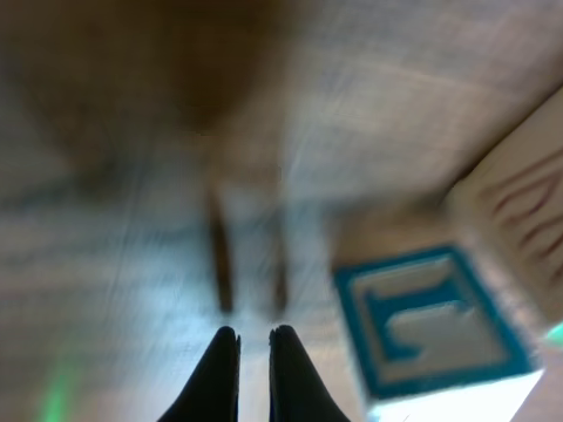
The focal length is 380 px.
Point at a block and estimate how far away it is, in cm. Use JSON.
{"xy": [449, 369], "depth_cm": 7.0}
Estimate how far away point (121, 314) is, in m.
0.09
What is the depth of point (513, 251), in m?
0.06
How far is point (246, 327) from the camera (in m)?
0.10
